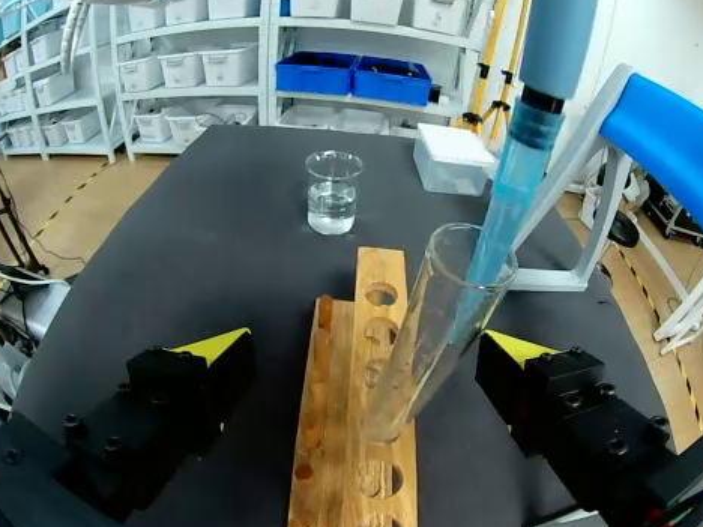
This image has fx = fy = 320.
In this image, is the white box near (460, 159) over 30 cm away from the camera?
yes
Straight-line distance, the surface at (479, 125) to the white box near (460, 159) (cm)? Digits only.
132.1
What is the distance between the camera and the surface at (479, 125) (cm)? Digits only.
148.9
Which is closer to where the photo was taken from, the surface at (460, 75) or the surface at (238, 150)?
surface at (238, 150)
